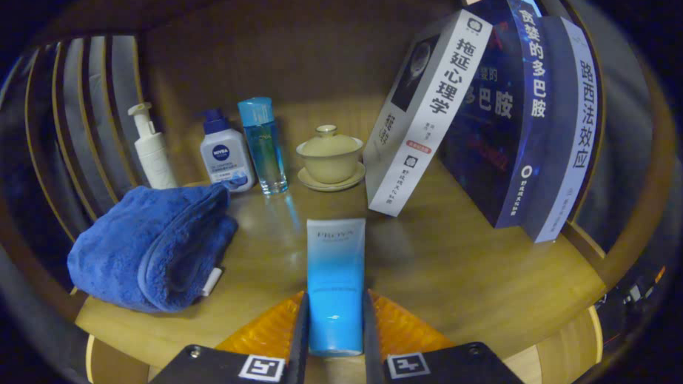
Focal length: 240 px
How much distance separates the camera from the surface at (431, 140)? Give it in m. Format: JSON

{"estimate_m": 0.197}

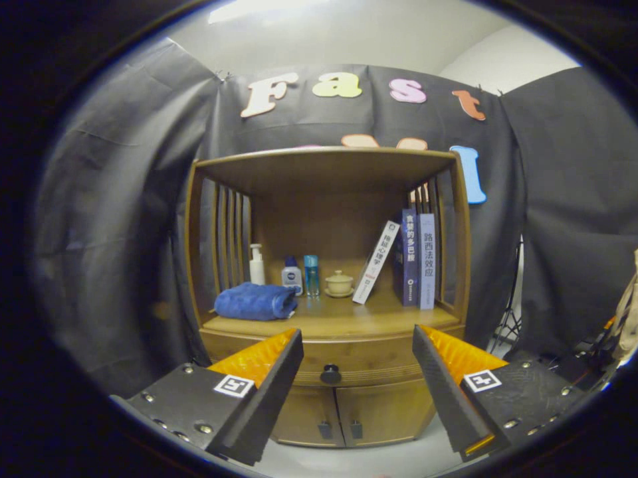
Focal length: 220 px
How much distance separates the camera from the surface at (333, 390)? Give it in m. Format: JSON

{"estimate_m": 0.338}

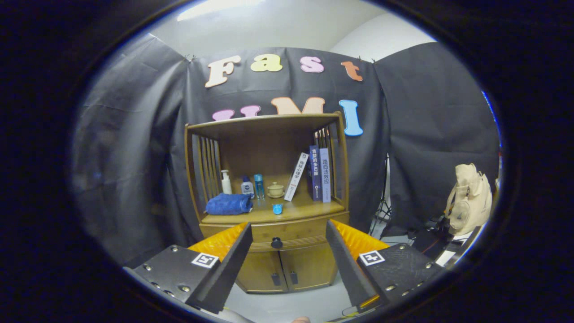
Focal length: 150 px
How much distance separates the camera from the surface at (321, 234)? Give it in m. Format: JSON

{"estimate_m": 0.481}

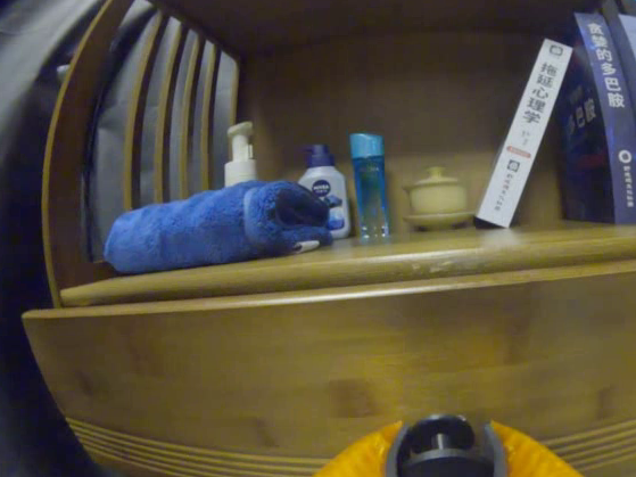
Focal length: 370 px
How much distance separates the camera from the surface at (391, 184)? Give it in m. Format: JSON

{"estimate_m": 0.515}

